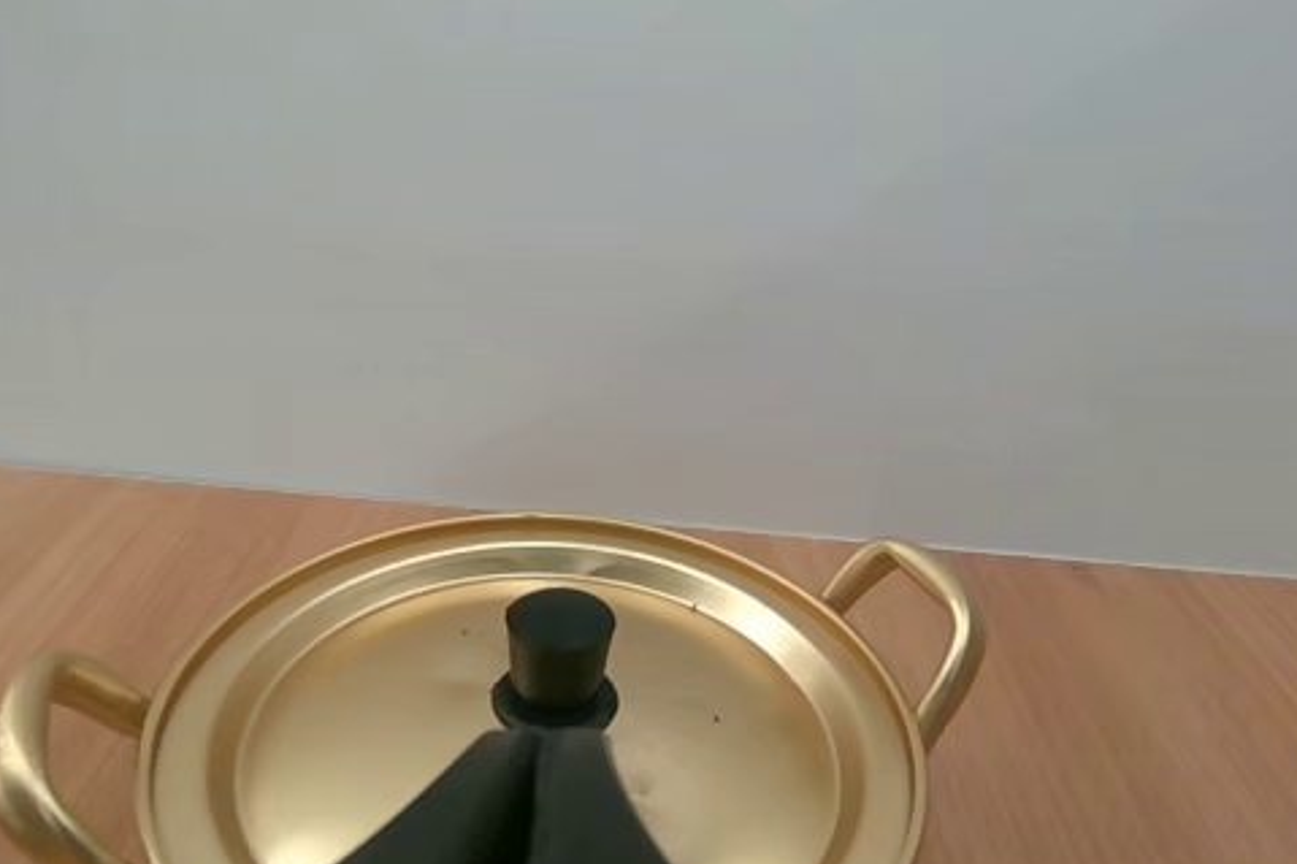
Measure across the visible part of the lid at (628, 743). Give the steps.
Physical span ≈ 16.5 cm
Edge pixels: (152, 713), (922, 762)
Span in pixels = √((922 - 152)² + (762 - 713)²) = 772 px
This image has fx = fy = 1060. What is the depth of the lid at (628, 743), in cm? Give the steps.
Distance = focal length · physical span / span in pixels = 1060 · 16.5 / 772 = 22.7 cm
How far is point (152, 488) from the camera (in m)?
0.43
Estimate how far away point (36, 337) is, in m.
0.41
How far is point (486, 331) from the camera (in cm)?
40.4
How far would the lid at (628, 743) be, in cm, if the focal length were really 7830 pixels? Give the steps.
Distance = focal length · physical span / span in pixels = 7830 · 16.5 / 772 = 167.4 cm
